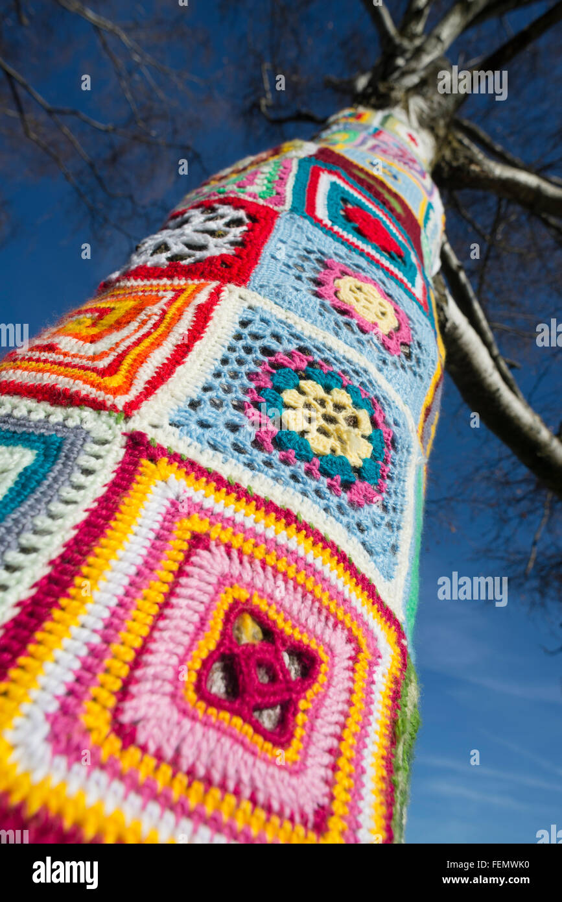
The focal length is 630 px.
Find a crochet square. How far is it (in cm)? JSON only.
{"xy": [271, 444], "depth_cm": 30.0}
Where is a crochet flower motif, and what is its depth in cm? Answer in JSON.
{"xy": [321, 426], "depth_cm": 32.8}
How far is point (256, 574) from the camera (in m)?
0.26
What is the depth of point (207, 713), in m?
0.21
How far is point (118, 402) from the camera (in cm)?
27.8
